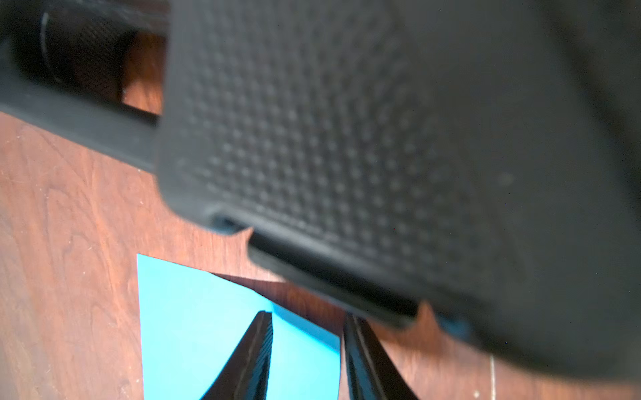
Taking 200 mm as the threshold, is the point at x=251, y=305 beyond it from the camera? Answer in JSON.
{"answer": false}

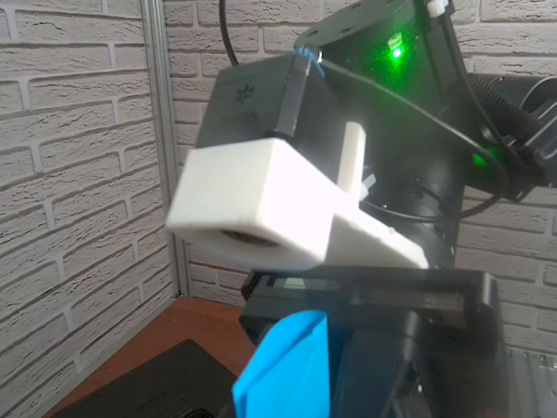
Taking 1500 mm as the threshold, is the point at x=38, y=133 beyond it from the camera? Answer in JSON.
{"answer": false}

